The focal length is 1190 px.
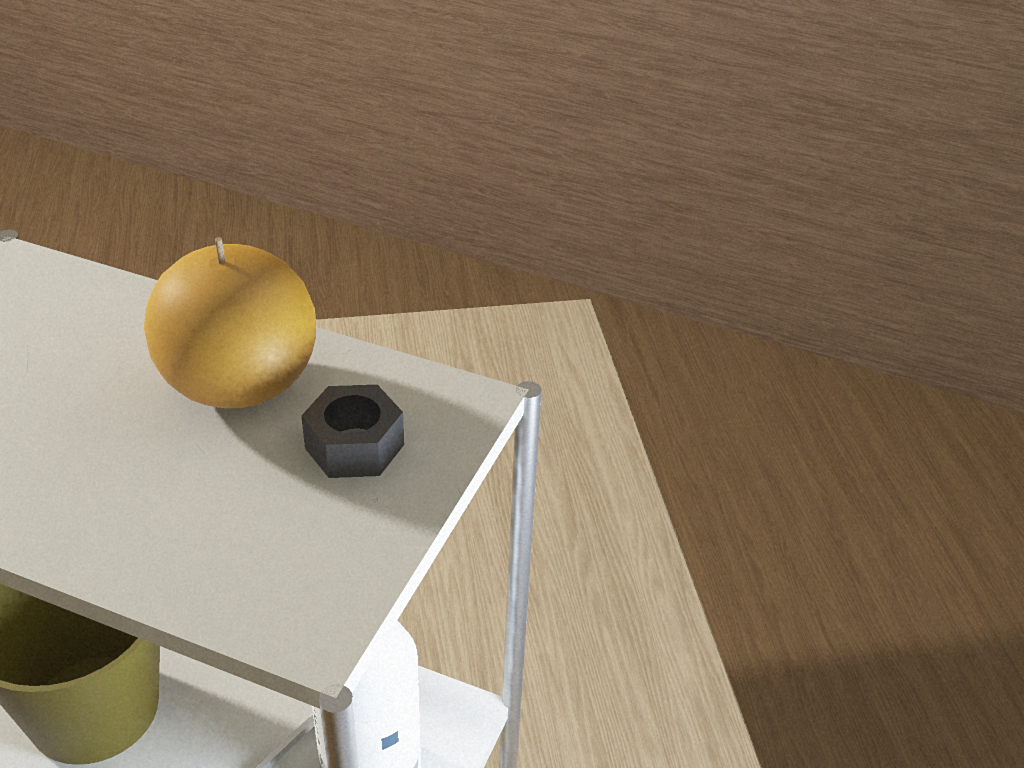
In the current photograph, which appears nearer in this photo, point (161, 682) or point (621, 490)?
point (161, 682)

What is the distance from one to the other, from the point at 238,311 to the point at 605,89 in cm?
231.6

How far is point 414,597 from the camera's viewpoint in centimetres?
121.1

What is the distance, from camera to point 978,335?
2.619 metres

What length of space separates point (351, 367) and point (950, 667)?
6.373 feet

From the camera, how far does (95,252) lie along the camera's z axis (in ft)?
9.986

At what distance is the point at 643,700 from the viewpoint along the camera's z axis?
1.126 m

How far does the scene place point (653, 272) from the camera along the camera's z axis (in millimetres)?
2874

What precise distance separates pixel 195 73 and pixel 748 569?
1896 mm

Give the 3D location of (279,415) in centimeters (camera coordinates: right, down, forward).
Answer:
(-9.0, 1.2, 46.0)

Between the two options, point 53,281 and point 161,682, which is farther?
point 161,682

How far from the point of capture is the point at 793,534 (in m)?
2.383

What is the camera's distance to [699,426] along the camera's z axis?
8.586 ft

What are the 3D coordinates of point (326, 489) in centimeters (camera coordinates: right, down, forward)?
(-6.7, 3.8, 43.1)

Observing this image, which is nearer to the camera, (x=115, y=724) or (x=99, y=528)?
(x=99, y=528)

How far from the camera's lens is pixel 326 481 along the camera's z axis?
0.434 metres

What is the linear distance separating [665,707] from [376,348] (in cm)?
73.2
